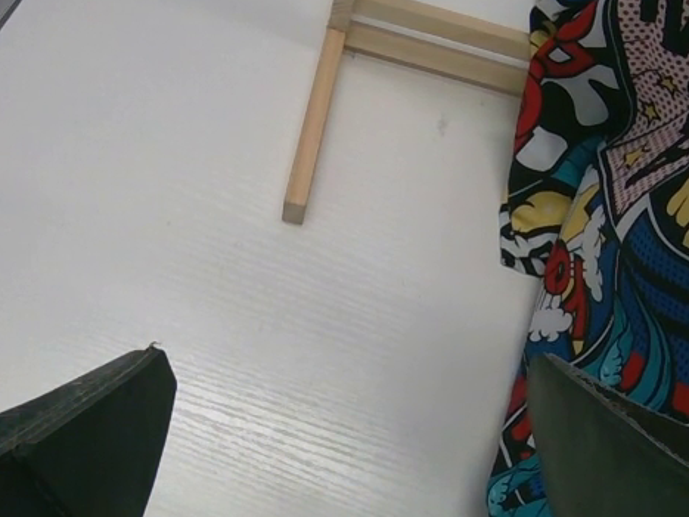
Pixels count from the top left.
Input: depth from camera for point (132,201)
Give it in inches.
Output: 14.1
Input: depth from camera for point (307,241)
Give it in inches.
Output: 14.5
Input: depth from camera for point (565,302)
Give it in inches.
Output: 12.4
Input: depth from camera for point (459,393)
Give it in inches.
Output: 13.8
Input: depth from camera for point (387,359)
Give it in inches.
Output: 13.8
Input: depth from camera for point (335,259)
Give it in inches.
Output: 14.5
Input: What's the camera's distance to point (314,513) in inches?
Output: 12.3
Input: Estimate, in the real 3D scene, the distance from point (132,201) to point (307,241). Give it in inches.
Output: 3.9
